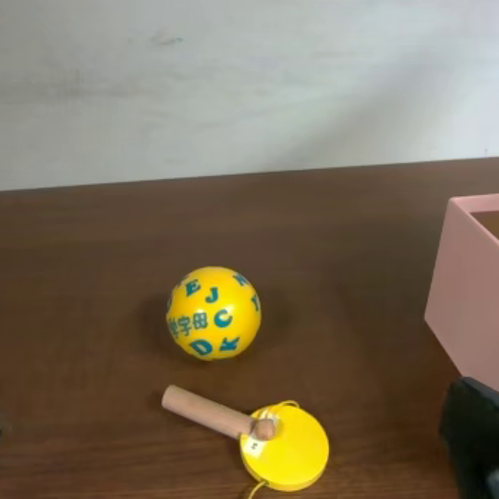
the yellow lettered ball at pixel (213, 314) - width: 6.4 centimeters
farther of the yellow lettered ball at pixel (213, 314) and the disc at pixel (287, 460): The yellow lettered ball
